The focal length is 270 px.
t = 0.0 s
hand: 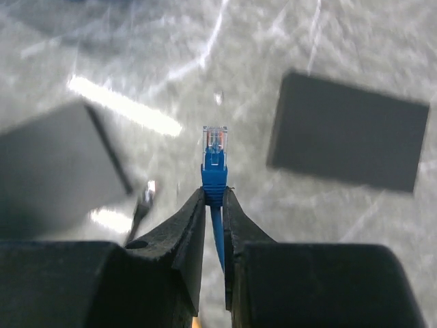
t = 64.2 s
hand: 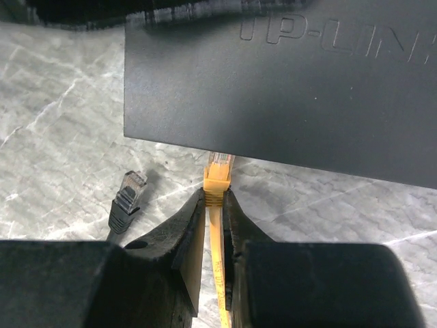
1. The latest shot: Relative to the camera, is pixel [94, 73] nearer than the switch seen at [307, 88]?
No
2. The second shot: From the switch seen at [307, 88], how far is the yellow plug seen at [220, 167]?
About 6cm, straight-line.
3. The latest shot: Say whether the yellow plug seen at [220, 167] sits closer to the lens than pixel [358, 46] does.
No
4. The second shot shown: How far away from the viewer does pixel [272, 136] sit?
It's roughly 11cm from the lens.
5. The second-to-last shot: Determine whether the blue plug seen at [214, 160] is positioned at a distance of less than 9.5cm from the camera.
No
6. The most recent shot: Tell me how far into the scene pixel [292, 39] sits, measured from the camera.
Depth: 9cm.
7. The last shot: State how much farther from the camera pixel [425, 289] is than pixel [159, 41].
About 6cm further away.
